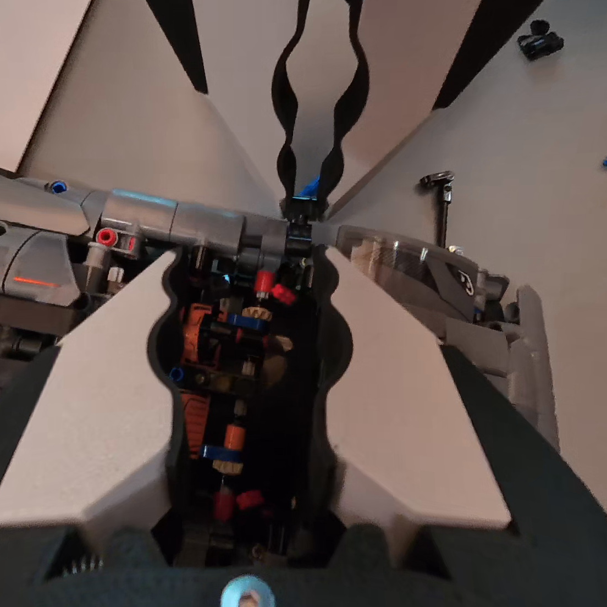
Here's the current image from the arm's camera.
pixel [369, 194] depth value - 8.5 inches
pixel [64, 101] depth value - 8.0 inches
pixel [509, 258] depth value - 8.6 inches
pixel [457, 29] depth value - 4.0 inches
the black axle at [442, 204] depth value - 8.5 inches
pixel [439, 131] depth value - 9.0 inches
